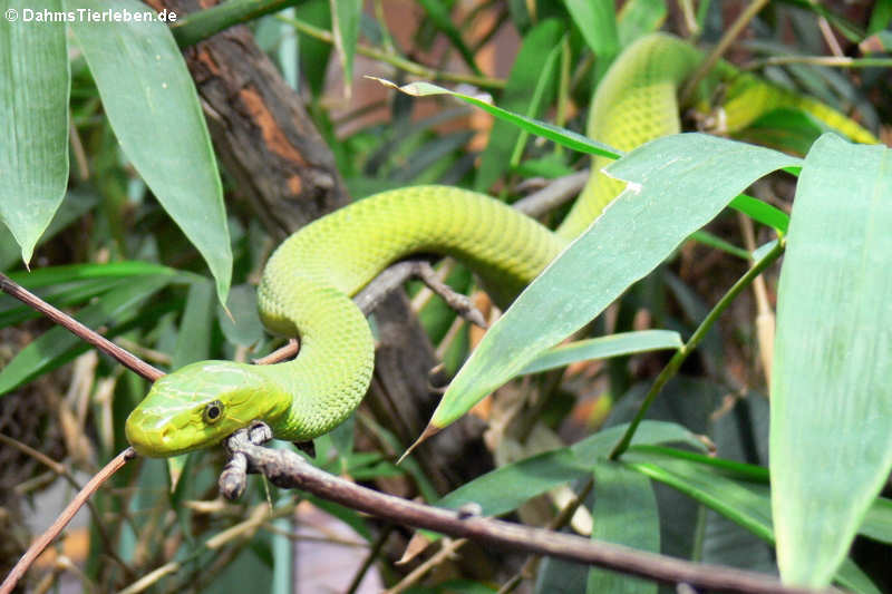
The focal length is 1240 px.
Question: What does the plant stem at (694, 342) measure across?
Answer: 0.3 centimetres

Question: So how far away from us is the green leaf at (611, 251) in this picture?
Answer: 35.6 centimetres

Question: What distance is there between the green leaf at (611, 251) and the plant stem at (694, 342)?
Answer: 9.9 centimetres

